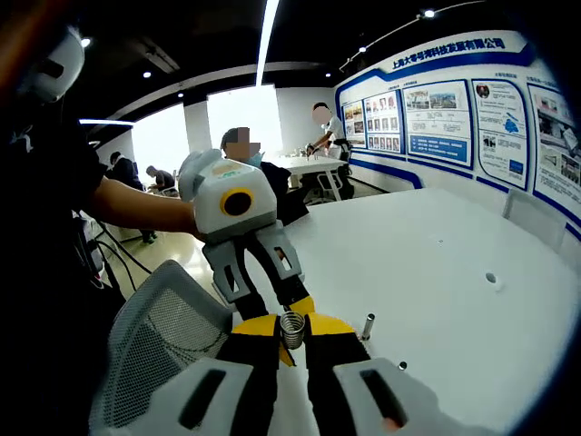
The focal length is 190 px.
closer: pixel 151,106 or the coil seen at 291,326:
the coil seen at 291,326
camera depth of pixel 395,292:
332 millimeters
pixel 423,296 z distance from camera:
304 millimeters
